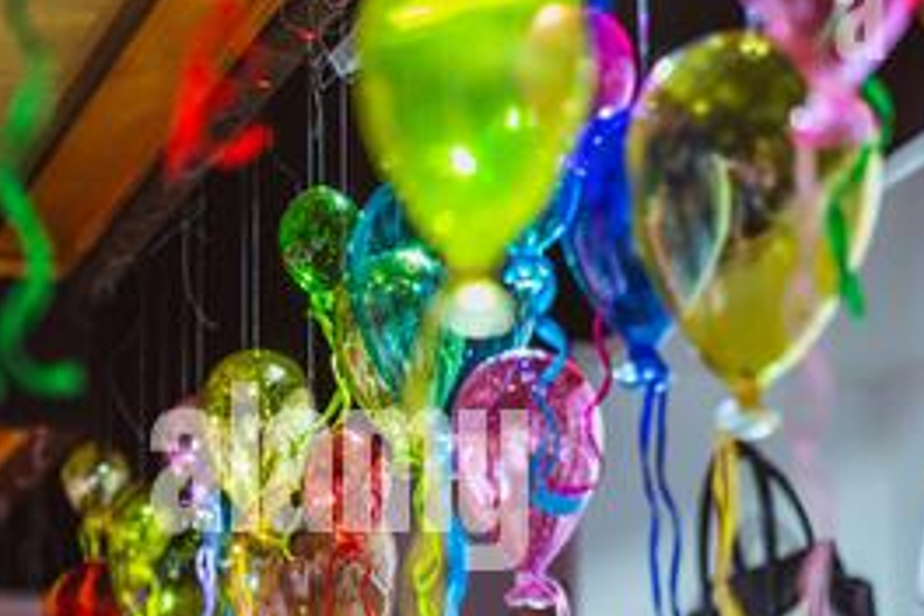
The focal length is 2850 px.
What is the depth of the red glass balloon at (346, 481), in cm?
248.6
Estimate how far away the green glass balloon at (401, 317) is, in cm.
223.0
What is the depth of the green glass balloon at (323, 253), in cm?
250.0
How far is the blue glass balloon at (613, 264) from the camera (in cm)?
186.4
